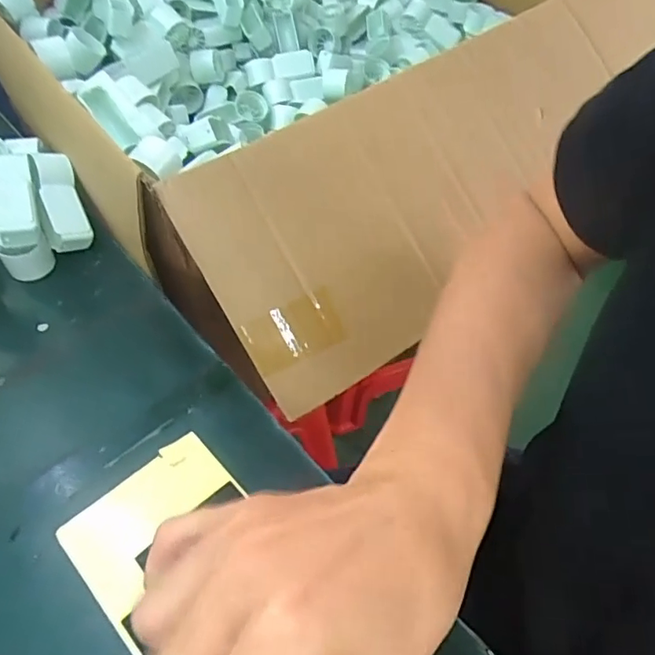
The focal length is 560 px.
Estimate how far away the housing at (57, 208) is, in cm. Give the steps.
Opposite edges: (42, 153), (75, 252)
Physical size ≈ 9.4 cm
Apparent size = √((75 - 42)² + (252 - 153)²) = 104 px
Distance from the camera = focal length · physical size / apparent size = 560 · 9.4 / 104 = 50.6 cm
